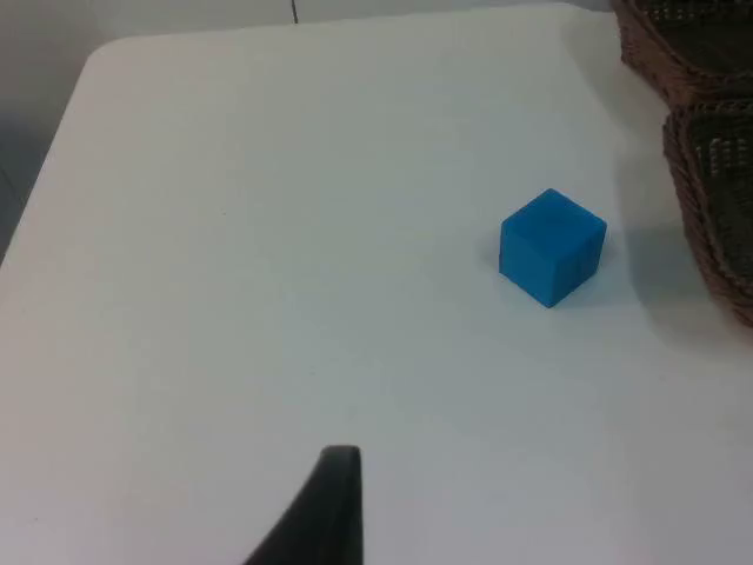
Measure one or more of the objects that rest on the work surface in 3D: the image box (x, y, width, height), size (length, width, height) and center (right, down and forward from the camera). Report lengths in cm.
blue cube: [499, 190, 107, 117], [5.2, 5.1, 5.0], [11.9, -1.9, 49.4] cm

